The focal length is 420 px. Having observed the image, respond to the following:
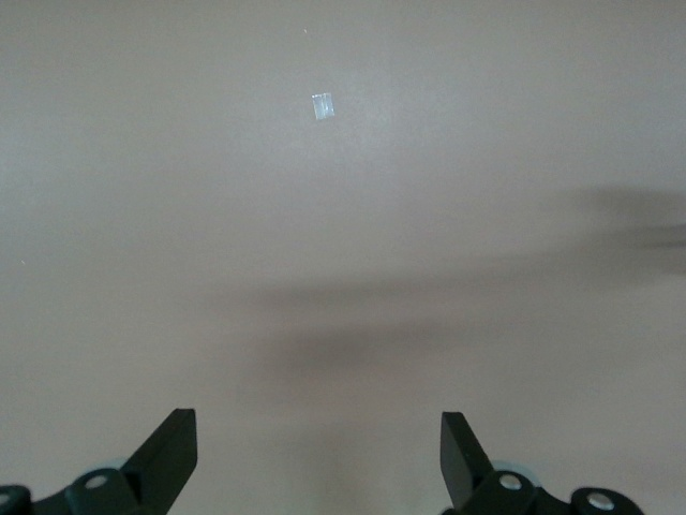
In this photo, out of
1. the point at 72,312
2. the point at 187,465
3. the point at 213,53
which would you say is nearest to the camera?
the point at 187,465

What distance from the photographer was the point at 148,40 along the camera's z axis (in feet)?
1.721

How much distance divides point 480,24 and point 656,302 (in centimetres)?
44.0

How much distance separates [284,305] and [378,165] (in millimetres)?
233

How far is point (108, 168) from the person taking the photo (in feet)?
1.836

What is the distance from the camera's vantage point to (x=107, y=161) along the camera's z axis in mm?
558

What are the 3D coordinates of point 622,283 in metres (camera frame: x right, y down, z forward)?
(0.379, 0.030, 0.566)

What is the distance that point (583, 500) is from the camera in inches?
3.82

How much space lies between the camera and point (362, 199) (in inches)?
21.92

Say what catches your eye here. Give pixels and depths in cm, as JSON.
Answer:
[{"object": "small pale square", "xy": [322, 105], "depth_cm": 53.4}]

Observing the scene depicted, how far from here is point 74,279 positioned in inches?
23.42

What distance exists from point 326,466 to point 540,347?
366 mm

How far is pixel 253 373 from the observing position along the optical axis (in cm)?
61.3

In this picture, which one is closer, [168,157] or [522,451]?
[168,157]

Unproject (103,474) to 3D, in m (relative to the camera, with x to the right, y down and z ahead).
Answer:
(-0.063, 0.055, 0.106)

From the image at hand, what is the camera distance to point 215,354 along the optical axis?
0.610m

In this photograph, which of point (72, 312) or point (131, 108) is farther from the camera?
point (72, 312)

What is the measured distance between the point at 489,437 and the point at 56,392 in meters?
0.662
